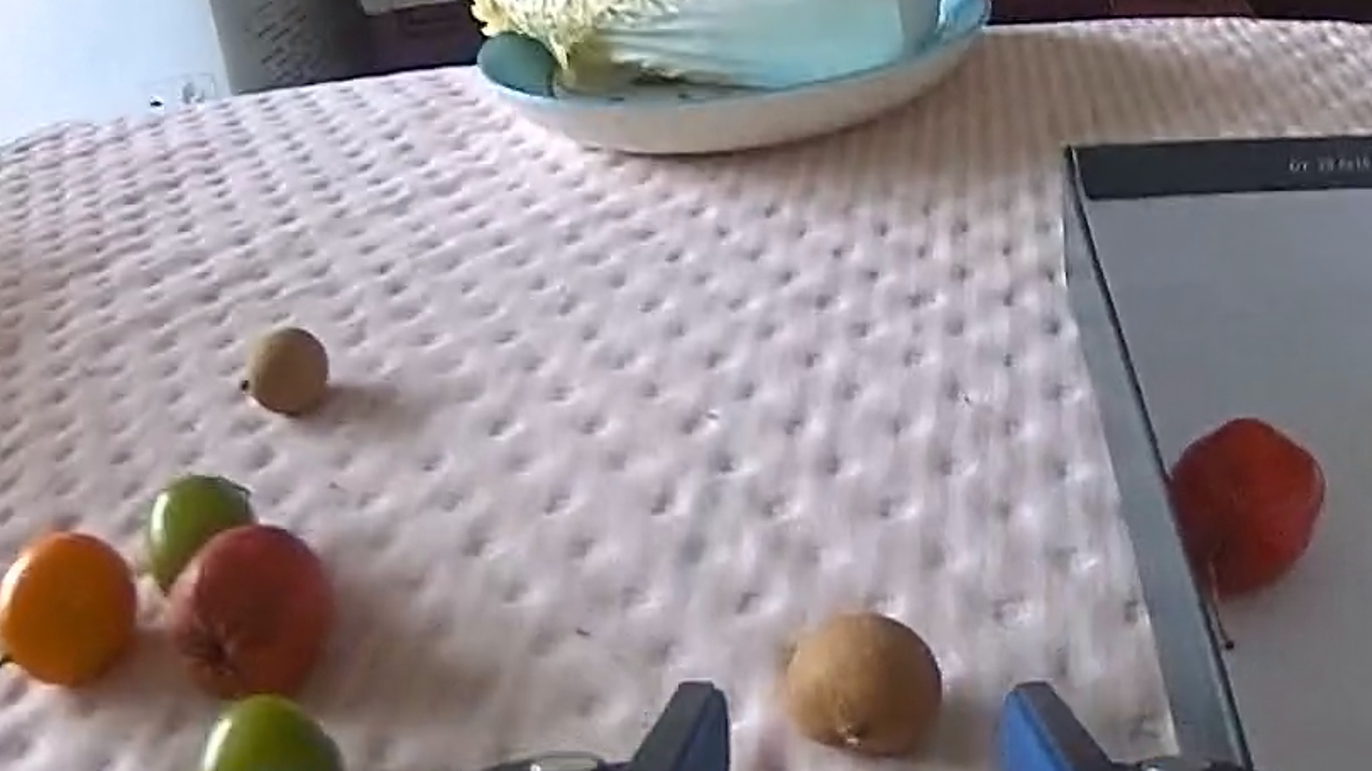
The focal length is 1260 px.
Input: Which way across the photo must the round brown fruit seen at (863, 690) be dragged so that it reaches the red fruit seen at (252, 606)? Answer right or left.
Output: left
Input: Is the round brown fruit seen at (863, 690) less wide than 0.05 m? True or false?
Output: true
